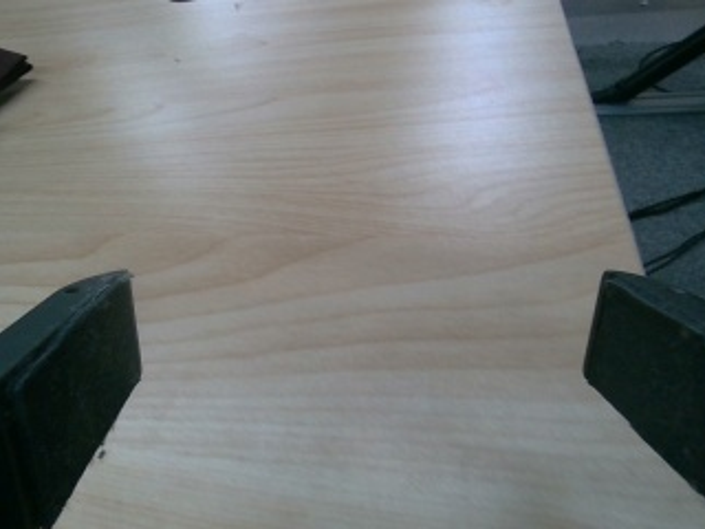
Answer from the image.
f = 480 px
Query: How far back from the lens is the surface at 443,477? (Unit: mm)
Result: 127 millimeters
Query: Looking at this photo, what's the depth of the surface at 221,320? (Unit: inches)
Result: 6.5 inches
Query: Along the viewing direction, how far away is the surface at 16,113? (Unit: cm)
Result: 27.7 centimeters
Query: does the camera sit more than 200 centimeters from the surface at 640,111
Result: no
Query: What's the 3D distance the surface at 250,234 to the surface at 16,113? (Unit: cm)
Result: 20.2 centimeters
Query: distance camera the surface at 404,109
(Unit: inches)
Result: 8.9 inches
